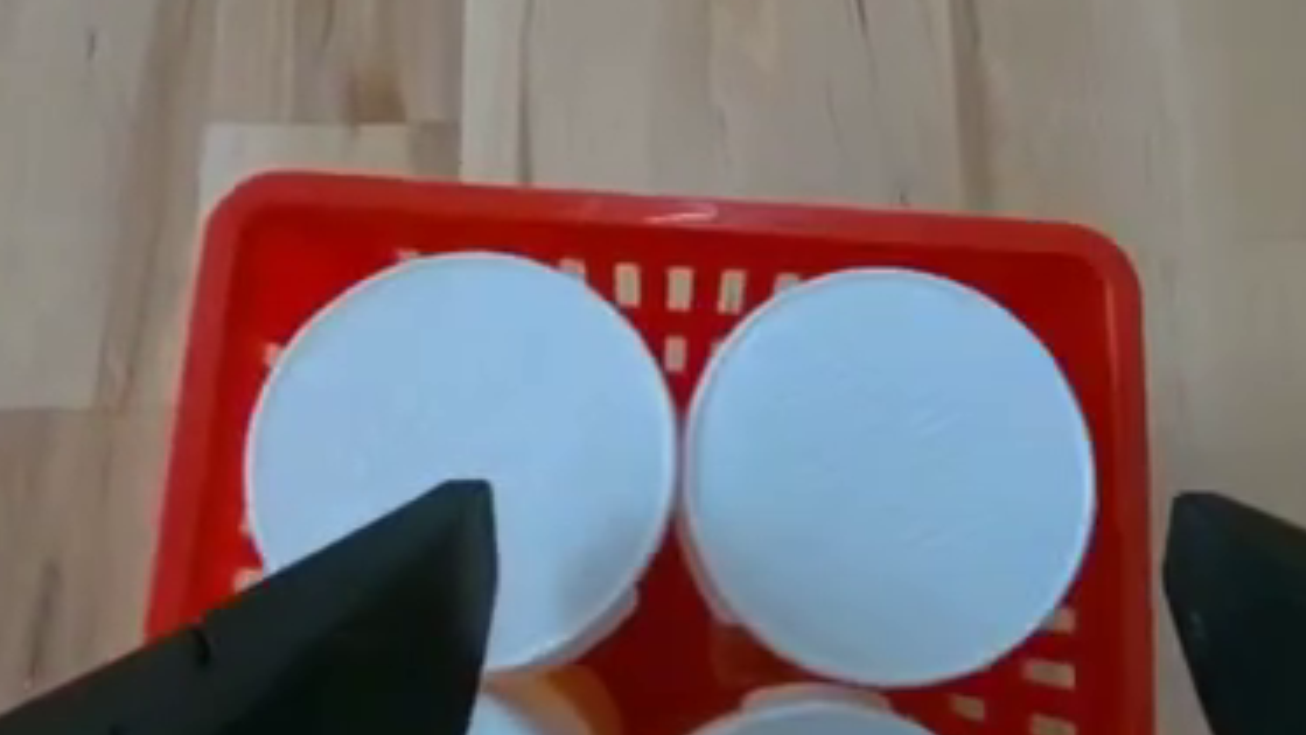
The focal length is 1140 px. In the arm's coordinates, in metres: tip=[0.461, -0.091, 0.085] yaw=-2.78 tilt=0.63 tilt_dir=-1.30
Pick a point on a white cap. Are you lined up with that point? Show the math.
White cap: at (891, 467)
Going straight down, the gripper lands at: (847, 552)
Gap right in the picture ≈ 0.004 m
Gap up in the picture ≈ 0.008 m
Picture right, in the arm's axes = (cos(yaw), sin(yaw)) = (cos(-2.78), sin(-2.78)) = (-0.935, -0.354)
Picture up, in the arm's axes = (-sin(yaw), cos(yaw)) = (0.354, -0.935)
Move = gap right × picture right + gap up × picture up = 0.004 × (-0.935, -0.354) + 0.008 × (0.354, -0.935) = (-0.001, -0.009) m
Goal = tip + move = (0.461, -0.091) + (-0.001, -0.009) = (0.460, -0.100) m
Distance to move = √((-0.001)² + (-0.009)²) = 0.009 m
Lined up (within 0.02 m)? 0.009 < 0.02, so yes
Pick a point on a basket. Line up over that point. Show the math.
Basket: at (688, 257)
Going straight down, the gripper lands at: (847, 552)
Gap right in the picture ≈ -0.016 m
Gap up in the picture ≈ 0.034 m
Picture right, in the arm's axes = (cos(yaw), sin(yaw)) = (cos(-2.78), sin(-2.78)) = (-0.935, -0.354)
Picture up, in the arm's axes = (-sin(yaw), cos(yaw)) = (0.354, -0.935)
Move = gap right × picture right + gap up × picture up = -0.016 × (-0.935, -0.354) + 0.034 × (0.354, -0.935) = (0.027, -0.026) m
Goal = tip + move = (0.461, -0.091) + (0.027, -0.026) = (0.488, -0.117) m
Distance to move = √(0.027² + (-0.026)²) = 0.037 m
Lined up before moving (within 0.02 m)? 0.037 ≥ 0.02, so no
